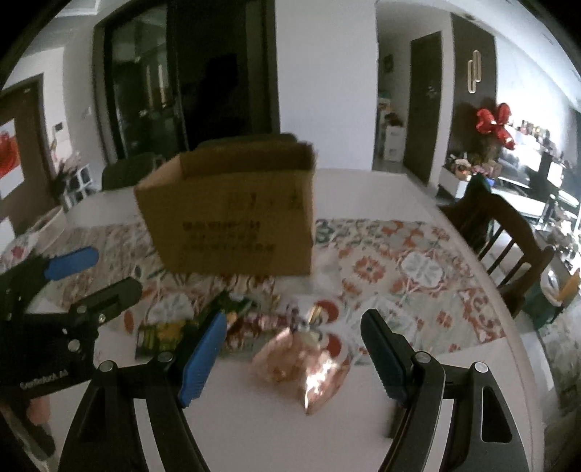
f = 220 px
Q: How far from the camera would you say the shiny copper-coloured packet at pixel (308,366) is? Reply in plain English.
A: The range from the camera to the shiny copper-coloured packet at pixel (308,366) is 17.6 cm.
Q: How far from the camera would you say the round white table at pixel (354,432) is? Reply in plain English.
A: The range from the camera to the round white table at pixel (354,432) is 14.9 cm.
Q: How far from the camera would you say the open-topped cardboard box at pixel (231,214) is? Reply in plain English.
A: The range from the camera to the open-topped cardboard box at pixel (231,214) is 24.5 cm.
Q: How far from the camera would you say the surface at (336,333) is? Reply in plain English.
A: The range from the camera to the surface at (336,333) is 24.0 cm.
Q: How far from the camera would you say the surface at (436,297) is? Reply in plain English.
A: The range from the camera to the surface at (436,297) is 26.5 cm.
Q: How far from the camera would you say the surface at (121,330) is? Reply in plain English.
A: The range from the camera to the surface at (121,330) is 23.2 cm.
